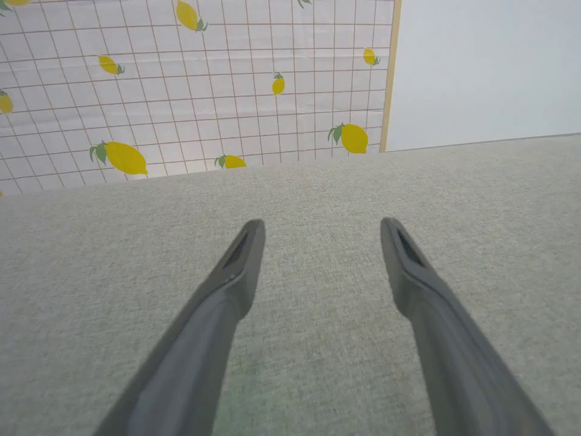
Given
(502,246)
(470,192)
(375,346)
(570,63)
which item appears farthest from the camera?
(570,63)

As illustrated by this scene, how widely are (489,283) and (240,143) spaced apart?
710mm

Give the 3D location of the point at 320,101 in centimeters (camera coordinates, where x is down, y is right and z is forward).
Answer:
(-30.1, 7.8, 74.5)

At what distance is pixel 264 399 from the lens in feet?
0.336

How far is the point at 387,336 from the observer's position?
117 mm

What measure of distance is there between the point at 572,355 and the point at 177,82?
0.762 meters

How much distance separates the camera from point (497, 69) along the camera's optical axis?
2.991 ft

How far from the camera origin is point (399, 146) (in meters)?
0.999

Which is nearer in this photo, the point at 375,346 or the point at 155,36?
the point at 375,346

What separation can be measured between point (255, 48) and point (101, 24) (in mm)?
306

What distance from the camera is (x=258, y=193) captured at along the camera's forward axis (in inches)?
9.02

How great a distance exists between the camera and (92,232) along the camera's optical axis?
0.198m

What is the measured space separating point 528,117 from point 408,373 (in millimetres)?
1351

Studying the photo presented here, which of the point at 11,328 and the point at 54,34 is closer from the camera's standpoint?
the point at 11,328

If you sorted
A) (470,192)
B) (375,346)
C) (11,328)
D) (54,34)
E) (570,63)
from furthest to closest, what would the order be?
(570,63) → (54,34) → (470,192) → (11,328) → (375,346)

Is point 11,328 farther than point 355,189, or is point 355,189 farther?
point 355,189

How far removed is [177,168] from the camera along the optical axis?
0.780 m

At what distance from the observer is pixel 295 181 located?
0.802 ft

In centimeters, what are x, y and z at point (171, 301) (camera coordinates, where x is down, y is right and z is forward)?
(3.8, -5.4, 14.1)

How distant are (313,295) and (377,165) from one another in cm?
17.0

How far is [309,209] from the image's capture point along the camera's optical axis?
0.203m

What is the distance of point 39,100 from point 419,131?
3.398ft

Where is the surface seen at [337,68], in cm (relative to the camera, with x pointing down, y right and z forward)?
(-37.1, 11.6, 70.7)
